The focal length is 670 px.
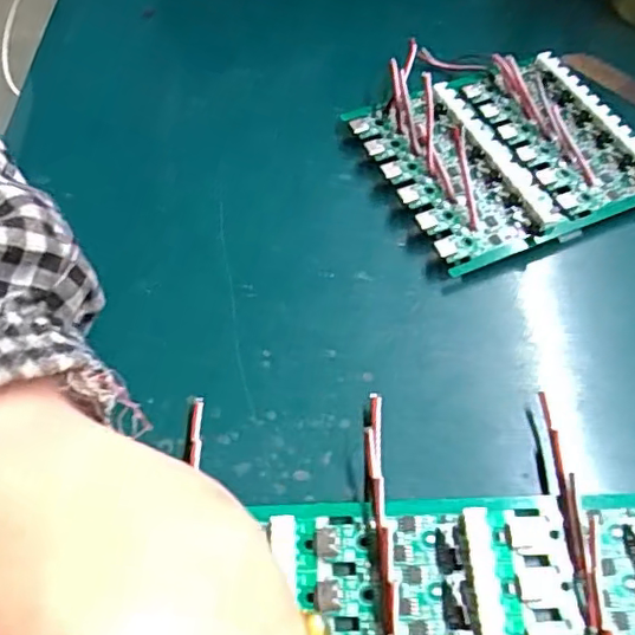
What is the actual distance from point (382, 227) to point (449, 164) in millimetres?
43

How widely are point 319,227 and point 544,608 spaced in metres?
0.17

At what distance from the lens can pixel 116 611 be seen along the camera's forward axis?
0.13m

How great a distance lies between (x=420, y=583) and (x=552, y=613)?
4.2 cm

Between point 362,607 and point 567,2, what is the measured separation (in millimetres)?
351

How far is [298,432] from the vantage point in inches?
9.66

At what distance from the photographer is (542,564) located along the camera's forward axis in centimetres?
21.8

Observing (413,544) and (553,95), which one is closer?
(413,544)

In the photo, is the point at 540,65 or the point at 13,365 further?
the point at 540,65

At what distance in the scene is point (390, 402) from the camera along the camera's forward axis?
25.0 centimetres

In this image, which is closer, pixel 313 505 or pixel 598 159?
pixel 313 505

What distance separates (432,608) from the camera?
0.690ft

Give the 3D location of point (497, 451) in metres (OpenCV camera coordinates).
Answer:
(0.065, 0.048, 0.242)

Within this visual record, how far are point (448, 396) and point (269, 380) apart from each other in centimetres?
6.8

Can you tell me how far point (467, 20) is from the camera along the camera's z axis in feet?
1.33

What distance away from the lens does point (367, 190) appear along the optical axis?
30.7 cm

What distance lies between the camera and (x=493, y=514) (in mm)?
225

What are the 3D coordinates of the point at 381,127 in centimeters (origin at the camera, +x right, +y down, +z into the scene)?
(3.0, -9.0, 31.6)

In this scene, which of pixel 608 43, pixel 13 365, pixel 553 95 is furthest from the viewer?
pixel 608 43

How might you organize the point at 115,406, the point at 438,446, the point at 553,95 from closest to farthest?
the point at 115,406 < the point at 438,446 < the point at 553,95

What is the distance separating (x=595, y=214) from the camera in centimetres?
28.9

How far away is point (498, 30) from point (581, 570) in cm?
32.5

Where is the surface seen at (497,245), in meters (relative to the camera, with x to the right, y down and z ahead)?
(0.076, -0.030, 0.281)
